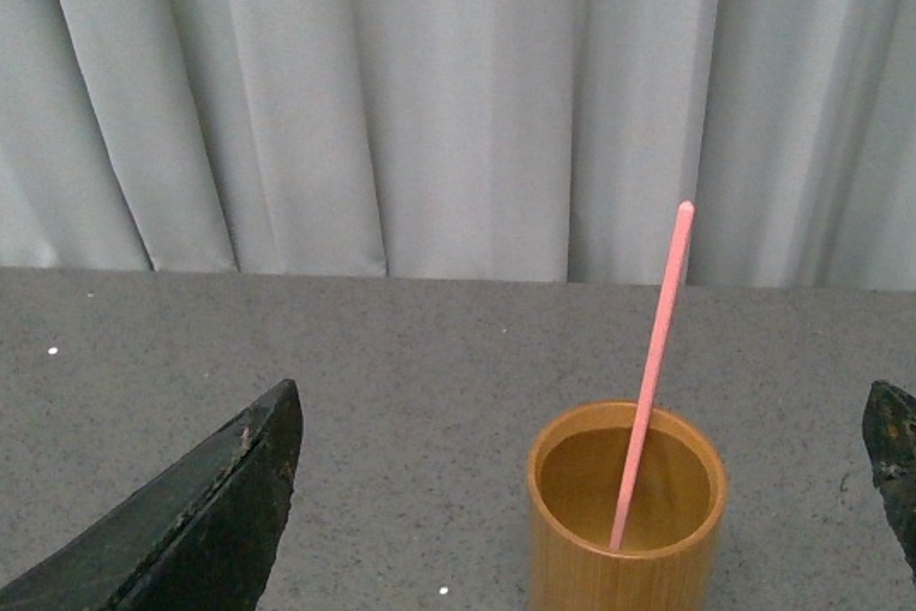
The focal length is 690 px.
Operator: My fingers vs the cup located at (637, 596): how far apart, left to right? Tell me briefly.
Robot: I'd say 4.0 cm right.
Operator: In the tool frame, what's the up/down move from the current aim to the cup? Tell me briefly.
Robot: The cup is 18.1 cm down.
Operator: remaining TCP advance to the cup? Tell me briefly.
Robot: That'd be 8.5 cm.
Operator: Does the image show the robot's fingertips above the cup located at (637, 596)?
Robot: Yes.
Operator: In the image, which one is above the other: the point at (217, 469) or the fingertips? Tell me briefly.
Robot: In the image, the fingertips are above the point at (217, 469).
